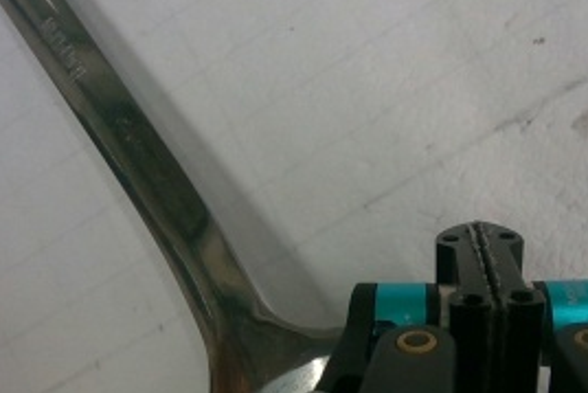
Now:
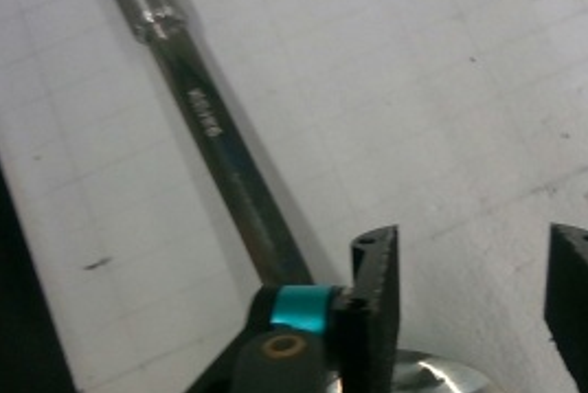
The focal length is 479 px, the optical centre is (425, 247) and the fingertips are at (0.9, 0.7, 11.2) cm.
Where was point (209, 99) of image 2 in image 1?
[65, 31]
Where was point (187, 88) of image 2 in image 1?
[40, 20]
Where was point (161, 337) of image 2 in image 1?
[52, 363]
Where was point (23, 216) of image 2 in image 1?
out of view
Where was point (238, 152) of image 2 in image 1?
[117, 100]
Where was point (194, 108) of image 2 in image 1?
[51, 44]
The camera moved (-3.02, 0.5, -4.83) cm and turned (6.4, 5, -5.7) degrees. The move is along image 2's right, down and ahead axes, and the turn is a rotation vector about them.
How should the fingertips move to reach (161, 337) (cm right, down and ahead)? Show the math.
Same point in image 1: (52, 363)
Lens distortion: small
Without the rotation = (52, 363) rotated by (-6.4, -5, 5.7) degrees = (-48, 388)
Parallax in x = -48 - 161 = -209 px
Pixels from centre = -48 - 425 = -473 px
Depth = (focal length * move right - pixels from centre * move ahead) / parallax = (479 * (-3.02) - (-473) * (-4.83)) / (-209) = (-1446.58 - 2284.59) / (-209) = -3731.17 / (-209) = 17.9 cm
Right of the camera = (x - centre x) * depth / focal length = (161 - 425) * 17.9 / 479 = -9.9 cm
Down from the camera = (y - centre y) * depth / focal length = (337 - 247) * 17.9 / 479 = 3.4 cm
Offset = (right, down, depth) - fingertips = (-9.9, 3.4, 17.9) - (0.9, 0.7, 11.2) = (-10.8, 2.7, 6.7) cm
Between the fingers? no
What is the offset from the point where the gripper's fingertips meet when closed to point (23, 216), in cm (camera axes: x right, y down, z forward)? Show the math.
Same point in image 1: out of view, so can't triangulate
Depth ~ 18.5 cm
Right of the camera ~ -15.7 cm
Down from the camera ~ -1.2 cm
Offset = (right, down, depth) - fingertips = (-15.7, -1.2, 18.5) - (0.9, 0.7, 11.2) = (-16.6, -1.9, 7.3) cm
Between the fingers? no
